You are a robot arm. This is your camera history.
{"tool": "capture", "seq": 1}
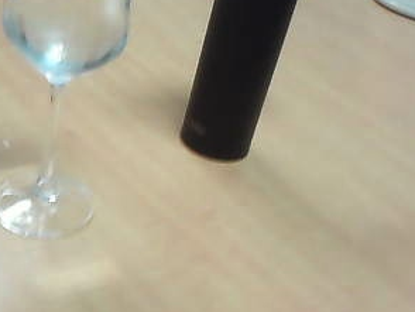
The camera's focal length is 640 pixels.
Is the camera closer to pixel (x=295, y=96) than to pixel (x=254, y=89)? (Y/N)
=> N
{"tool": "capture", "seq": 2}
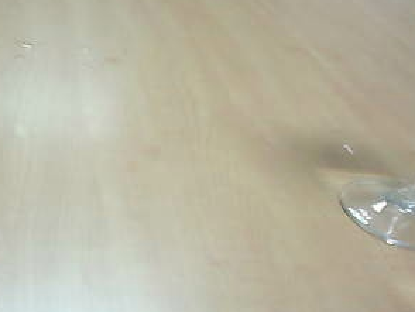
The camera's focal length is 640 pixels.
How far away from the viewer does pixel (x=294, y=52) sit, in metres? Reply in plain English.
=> The distance between the lens and pixel (x=294, y=52) is 0.667 m.
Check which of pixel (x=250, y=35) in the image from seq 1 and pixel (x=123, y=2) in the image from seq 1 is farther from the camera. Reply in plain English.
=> Checking pixel (x=250, y=35) in the image from seq 1 against pixel (x=123, y=2) in the image from seq 1, the farther from the camera turns out to be pixel (x=250, y=35) in the image from seq 1.
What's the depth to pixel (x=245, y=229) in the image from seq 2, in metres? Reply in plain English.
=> Seen from the camera, pixel (x=245, y=229) in the image from seq 2 lies at a depth of 0.384 m.
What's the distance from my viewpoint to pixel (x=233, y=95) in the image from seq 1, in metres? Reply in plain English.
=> From where the picture was taken, pixel (x=233, y=95) in the image from seq 1 is about 0.544 m away.
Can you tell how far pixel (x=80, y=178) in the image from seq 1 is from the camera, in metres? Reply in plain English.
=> Along the camera's viewing axis, pixel (x=80, y=178) in the image from seq 1 is 0.500 m out.
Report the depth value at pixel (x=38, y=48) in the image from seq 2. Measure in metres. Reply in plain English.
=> Pixel (x=38, y=48) in the image from seq 2 sits 0.529 m from the camera.
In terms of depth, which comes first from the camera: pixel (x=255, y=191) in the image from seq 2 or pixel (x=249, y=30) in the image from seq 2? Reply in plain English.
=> Between pixel (x=255, y=191) in the image from seq 2 and pixel (x=249, y=30) in the image from seq 2, the one that comes first in depth is pixel (x=255, y=191) in the image from seq 2.
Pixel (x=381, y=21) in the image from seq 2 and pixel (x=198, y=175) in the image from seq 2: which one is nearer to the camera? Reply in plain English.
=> Looking at pixel (x=381, y=21) in the image from seq 2 and pixel (x=198, y=175) in the image from seq 2, what sits nearer the lens is pixel (x=198, y=175) in the image from seq 2.
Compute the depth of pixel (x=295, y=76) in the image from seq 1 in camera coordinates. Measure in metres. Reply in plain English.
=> The scene depth at pixel (x=295, y=76) in the image from seq 1 is 0.774 m.
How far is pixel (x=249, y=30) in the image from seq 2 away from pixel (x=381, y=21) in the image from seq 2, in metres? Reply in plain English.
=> The 3D distance between pixel (x=249, y=30) in the image from seq 2 and pixel (x=381, y=21) in the image from seq 2 comes to 0.235 m.
